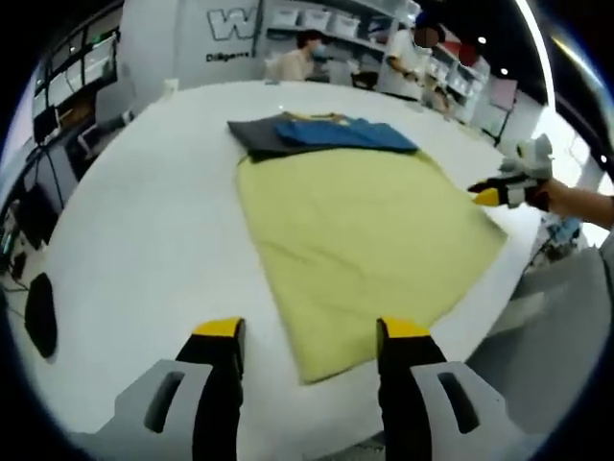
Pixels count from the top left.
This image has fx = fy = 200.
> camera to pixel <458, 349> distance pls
0.12 m
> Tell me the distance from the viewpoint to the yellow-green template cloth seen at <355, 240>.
0.19 m
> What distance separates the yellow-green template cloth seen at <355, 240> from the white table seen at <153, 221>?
0.21 m
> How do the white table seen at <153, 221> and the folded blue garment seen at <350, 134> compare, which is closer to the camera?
the white table
